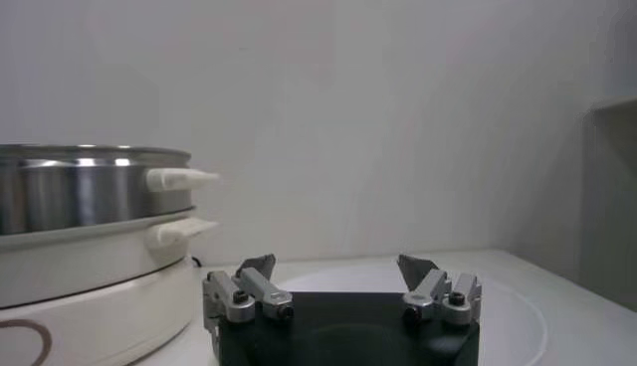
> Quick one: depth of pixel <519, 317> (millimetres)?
Around 350 millimeters.
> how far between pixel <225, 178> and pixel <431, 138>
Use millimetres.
Just about 450 millimeters.
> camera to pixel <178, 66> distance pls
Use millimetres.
Depth: 697 millimeters.
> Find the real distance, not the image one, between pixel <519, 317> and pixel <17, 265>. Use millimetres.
Approximately 478 millimeters.
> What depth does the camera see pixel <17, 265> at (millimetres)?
It's 266 millimeters away.
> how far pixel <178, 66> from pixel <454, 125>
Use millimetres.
Straight line: 601 millimeters.
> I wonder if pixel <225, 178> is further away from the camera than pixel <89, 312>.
yes
